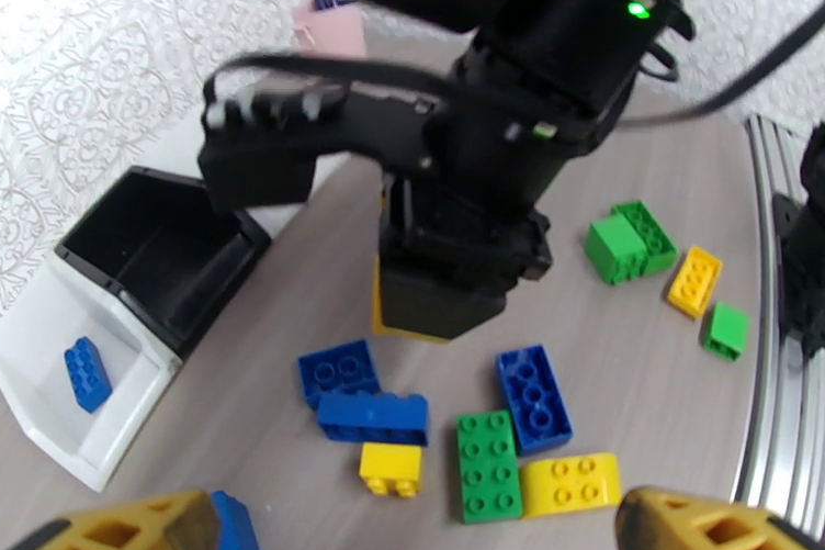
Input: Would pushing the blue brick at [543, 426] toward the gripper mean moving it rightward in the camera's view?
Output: No
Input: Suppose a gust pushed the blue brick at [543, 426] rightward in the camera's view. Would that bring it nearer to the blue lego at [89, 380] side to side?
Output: No
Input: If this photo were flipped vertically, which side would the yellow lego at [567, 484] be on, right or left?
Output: Right
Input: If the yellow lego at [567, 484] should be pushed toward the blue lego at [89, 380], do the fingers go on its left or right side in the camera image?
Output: Right
